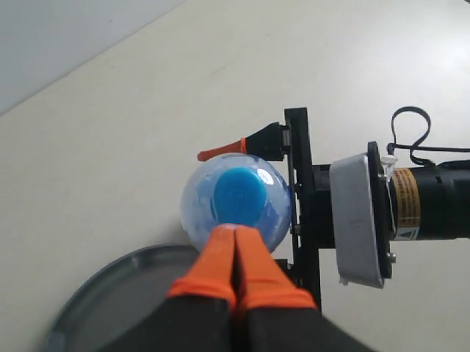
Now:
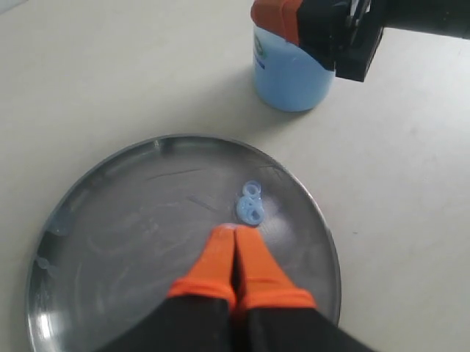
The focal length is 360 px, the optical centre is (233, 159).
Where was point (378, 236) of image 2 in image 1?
[333, 314]
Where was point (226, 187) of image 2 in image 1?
hidden
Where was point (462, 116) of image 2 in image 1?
hidden
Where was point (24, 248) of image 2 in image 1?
out of view
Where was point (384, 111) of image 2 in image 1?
hidden
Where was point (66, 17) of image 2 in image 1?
[40, 131]
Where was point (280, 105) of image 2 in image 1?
hidden
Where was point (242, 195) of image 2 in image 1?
hidden
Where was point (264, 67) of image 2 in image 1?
hidden
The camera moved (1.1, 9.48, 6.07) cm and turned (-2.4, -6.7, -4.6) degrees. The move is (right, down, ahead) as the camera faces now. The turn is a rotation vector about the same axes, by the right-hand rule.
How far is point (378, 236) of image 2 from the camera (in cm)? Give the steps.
In image 1: (333, 314)
Lens distortion: small
Without the rotation = (333, 314) rotated by (2.4, 6.7, 4.6) degrees = (365, 311)
Parallax in y = 311 − 236 = 75 px
Pixels from centre = 311 − 159 = 152 px
Depth = (focal length × move down − pixels from centre × move ahead) / parallax = (360 × 9.48 − 152 × 6.07) / 75 = (3412.8 − 922.64) / 75 = 2490.16 / 75 = 33.2 cm
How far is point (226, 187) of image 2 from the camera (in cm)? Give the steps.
In image 1: hidden, so can't triangulate
Depth ≈ 35.1 cm
